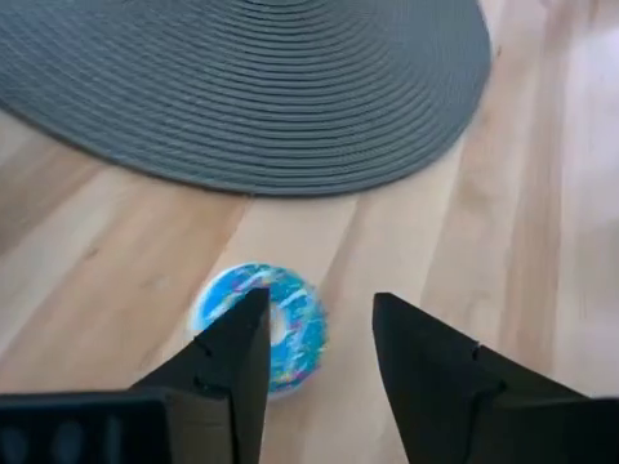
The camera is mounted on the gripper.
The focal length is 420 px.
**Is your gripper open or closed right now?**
My gripper is open.

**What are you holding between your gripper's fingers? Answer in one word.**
Nothing

**Distance from the point at (101, 351) to the blue donut at (306, 322)? Report lengths in mm. Leave out the unit.**
71

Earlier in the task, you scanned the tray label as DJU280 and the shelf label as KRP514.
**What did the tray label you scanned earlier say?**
The tray label said DJU280.

**So how far away from us is the point at (13, 191) in this picture? Report lengths in mm. Leave out the unit.**
146

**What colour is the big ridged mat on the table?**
The big ridged mat is dark grey.

